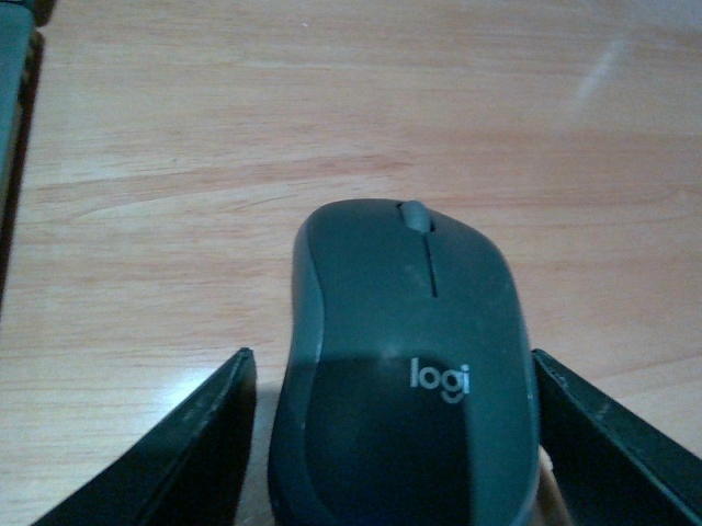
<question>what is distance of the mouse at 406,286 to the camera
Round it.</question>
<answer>9 cm</answer>
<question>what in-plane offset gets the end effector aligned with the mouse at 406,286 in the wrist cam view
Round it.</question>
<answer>Right 0 cm, then up 2 cm</answer>
